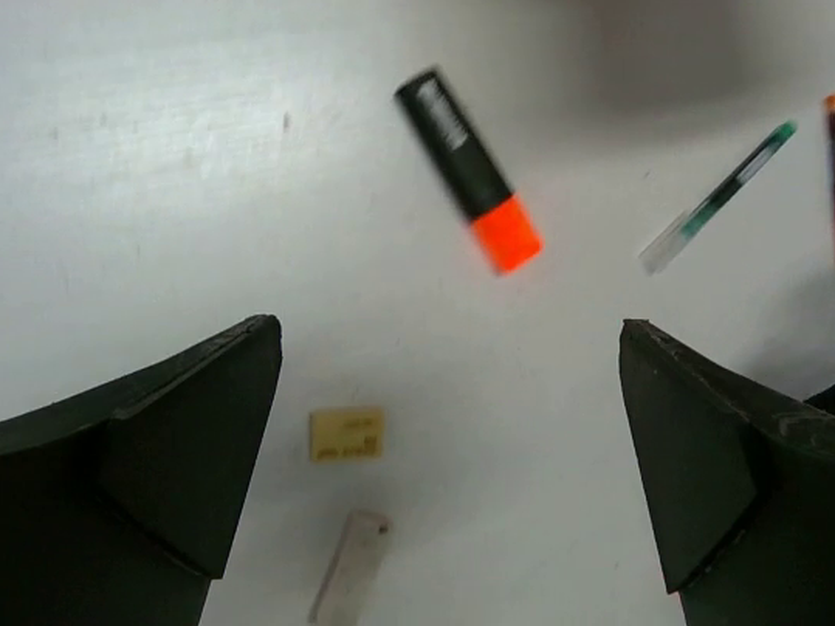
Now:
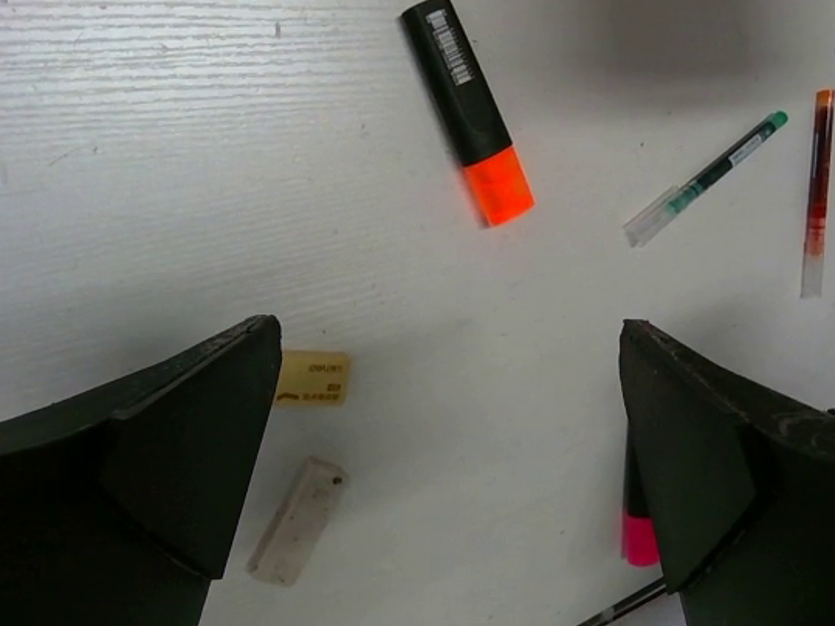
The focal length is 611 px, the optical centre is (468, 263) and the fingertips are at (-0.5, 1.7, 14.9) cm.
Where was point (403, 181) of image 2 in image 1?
[415, 242]
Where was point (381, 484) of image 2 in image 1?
[427, 527]
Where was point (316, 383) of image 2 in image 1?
[353, 437]
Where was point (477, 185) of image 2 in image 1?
[486, 236]
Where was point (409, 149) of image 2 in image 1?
[418, 212]
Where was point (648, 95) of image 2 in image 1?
[647, 128]
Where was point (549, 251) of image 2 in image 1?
[565, 289]
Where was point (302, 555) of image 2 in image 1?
[357, 605]
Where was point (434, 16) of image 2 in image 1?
[424, 90]
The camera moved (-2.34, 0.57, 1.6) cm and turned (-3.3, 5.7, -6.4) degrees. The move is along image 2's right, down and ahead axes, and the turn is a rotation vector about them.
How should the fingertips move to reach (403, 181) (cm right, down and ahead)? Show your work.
Same point in image 1: (415, 242)
Lens distortion: small
With the camera's turn undone = (415, 242) rotated by (3.3, -5.7, 6.4) degrees = (358, 197)
Shift in x = 358 - 403 = -45 px
Pixels from centre = 358 - 468 = -110 px
Depth = (focal length * move right - pixels from centre * move ahead) / shift = (611 * (-2.34) - (-110) * 1.6) / (-45) = (-1429.74 - (-176)) / (-45) = -1253.74 / (-45) = 27.9 cm
Right of the camera = (x - centre x) * depth / focal length = (403 - 468) * 27.9 / 611 = -3.0 cm
Down from the camera = (y - centre y) * depth / focal length = (181 - 263) * 27.9 / 611 = -3.7 cm
Offset = (right, down, depth) - fingertips = (-3.0, -3.7, 27.9) - (-0.5, 1.7, 14.9) = (-2.5, -5.4, 13.0) cm
If I closed now, would that point be between the fingertips? no
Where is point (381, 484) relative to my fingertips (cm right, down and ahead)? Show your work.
Same point in image 1: (427, 527)
Lens distortion: small
With the camera's turn undone = (427, 527) rotated by (3.3, -5.7, 6.4) degrees = (340, 480)
Shift in x = 340 - 381 = -41 px
Pixels from centre = 340 - 468 = -128 px
Depth = (focal length * move right - pixels from centre * move ahead) / shift = (611 * (-2.34) - (-128) * 1.6) / (-41) = (-1429.74 - (-204.8)) / (-41) = -1224.94 / (-41) = 29.9 cm
Right of the camera = (x - centre x) * depth / focal length = (381 - 468) * 29.9 / 611 = -4.3 cm
Down from the camera = (y - centre y) * depth / focal length = (484 - 263) * 29.9 / 611 = 10.8 cm
Offset = (right, down, depth) - fingertips = (-4.3, 10.8, 29.9) - (-0.5, 1.7, 14.9) = (-3.8, 9.1, 15.0) cm
If I closed now, would that point be between the fingertips? no
